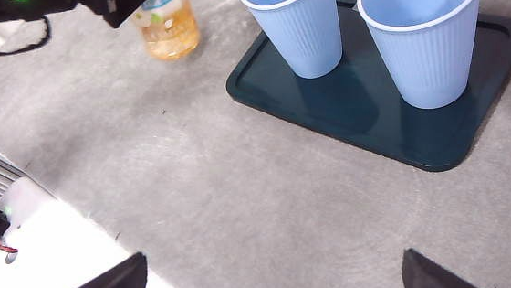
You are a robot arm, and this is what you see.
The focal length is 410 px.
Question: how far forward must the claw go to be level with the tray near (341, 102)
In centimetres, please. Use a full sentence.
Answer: In the pointing direction, the distance still to close between the jaws and the tray near (341, 102) is 28.8 cm.

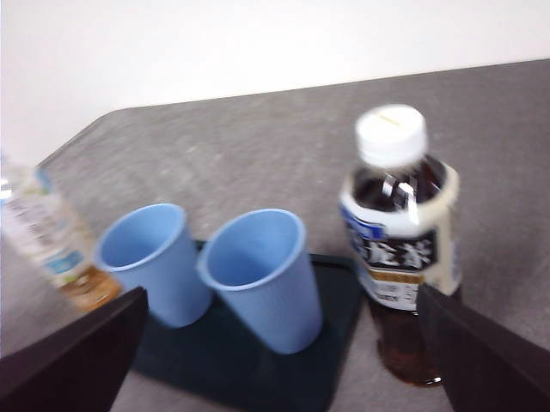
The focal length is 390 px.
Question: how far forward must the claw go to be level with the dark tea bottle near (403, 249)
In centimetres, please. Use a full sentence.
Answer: In the pointing direction, the distance still to close between the jaws and the dark tea bottle near (403, 249) is 6.8 cm.

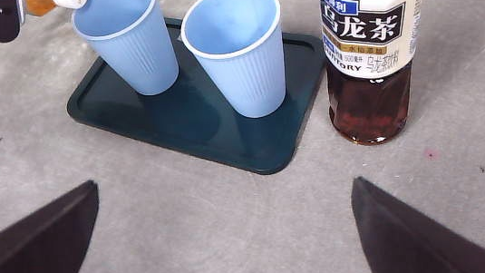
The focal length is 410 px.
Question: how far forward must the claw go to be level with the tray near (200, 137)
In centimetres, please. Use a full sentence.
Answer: In the pointing direction, the distance still to close between the jaws and the tray near (200, 137) is 25.3 cm.

